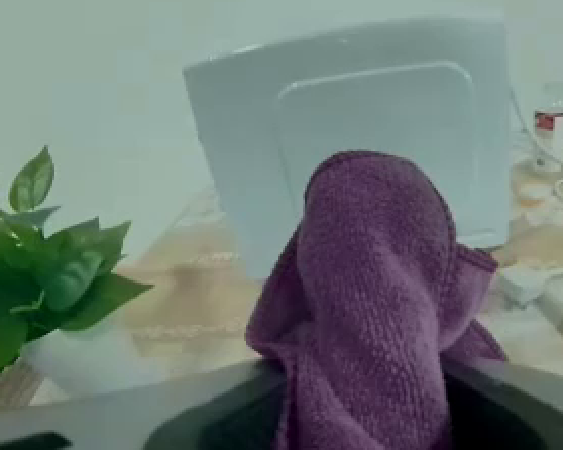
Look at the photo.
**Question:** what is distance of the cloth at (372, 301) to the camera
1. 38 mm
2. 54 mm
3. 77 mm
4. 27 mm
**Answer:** 3

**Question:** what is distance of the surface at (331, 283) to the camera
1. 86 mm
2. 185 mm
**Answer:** 1

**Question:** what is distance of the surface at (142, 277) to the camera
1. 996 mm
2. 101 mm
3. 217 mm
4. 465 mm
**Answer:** 4

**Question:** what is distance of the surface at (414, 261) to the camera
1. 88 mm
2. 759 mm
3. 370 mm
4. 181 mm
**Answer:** 1

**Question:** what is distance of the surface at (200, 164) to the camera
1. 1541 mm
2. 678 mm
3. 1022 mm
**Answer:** 3

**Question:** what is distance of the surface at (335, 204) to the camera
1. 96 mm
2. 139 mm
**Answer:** 1

